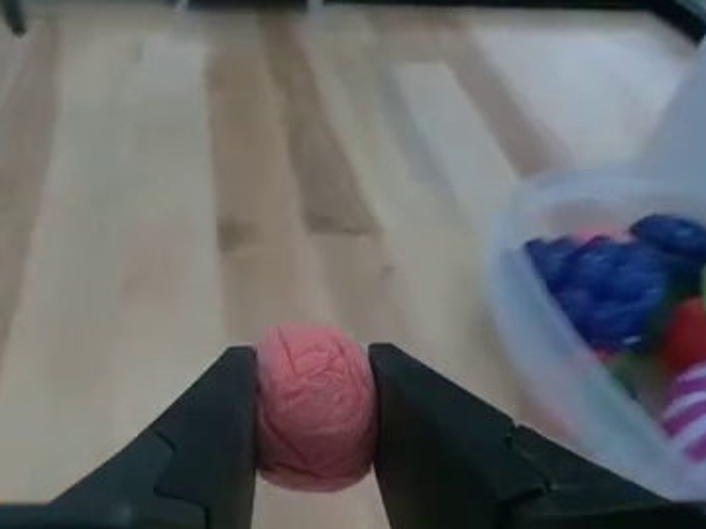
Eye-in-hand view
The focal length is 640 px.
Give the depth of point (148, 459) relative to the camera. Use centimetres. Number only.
6.4
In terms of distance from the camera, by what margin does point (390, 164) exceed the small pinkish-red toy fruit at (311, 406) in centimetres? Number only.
27.5
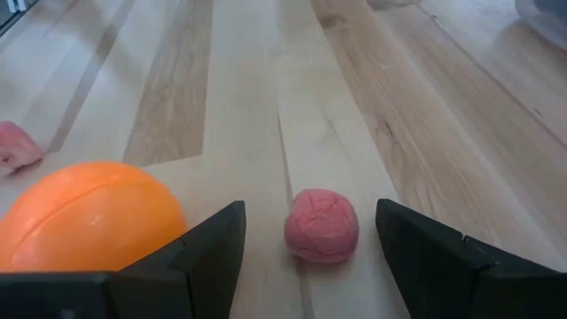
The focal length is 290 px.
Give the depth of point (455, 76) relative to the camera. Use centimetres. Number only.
16.0
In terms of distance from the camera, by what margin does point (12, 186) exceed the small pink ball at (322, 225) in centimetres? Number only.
6.2
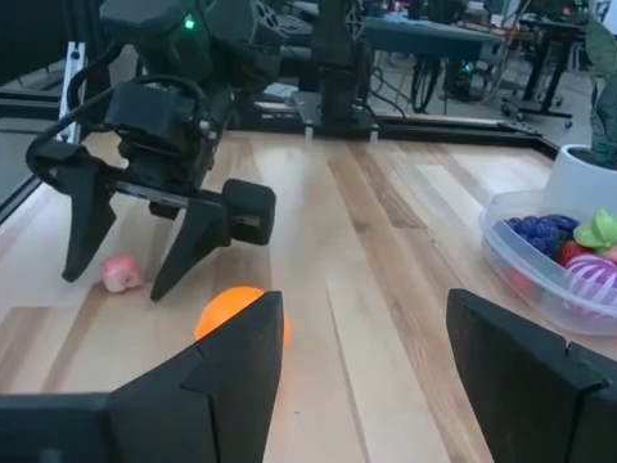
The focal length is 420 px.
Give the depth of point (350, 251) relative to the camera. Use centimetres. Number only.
38.2
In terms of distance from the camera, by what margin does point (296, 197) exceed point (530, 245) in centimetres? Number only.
15.7
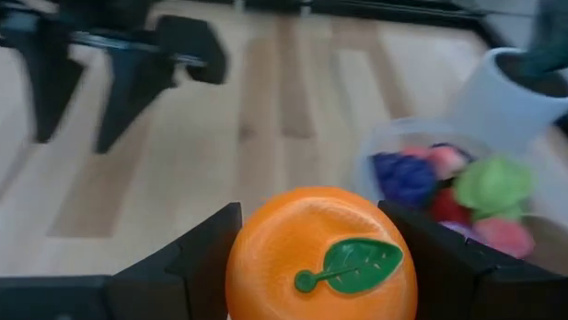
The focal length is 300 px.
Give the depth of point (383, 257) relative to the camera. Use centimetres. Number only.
7.3
